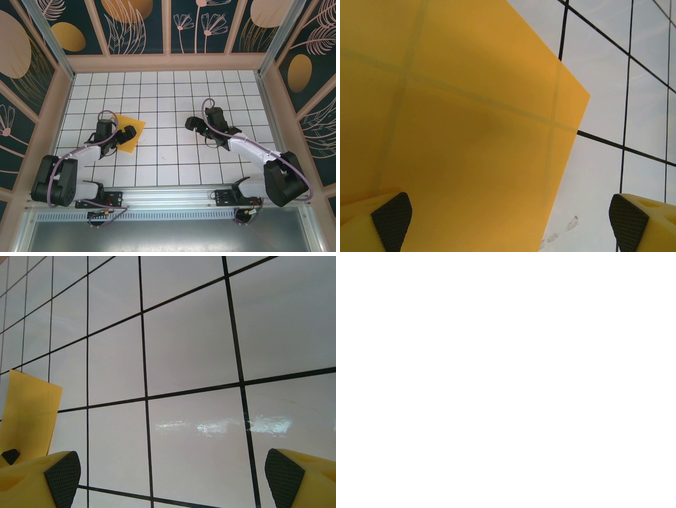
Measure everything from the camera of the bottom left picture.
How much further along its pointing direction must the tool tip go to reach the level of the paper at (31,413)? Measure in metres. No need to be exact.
0.22 m
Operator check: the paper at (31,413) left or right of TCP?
left
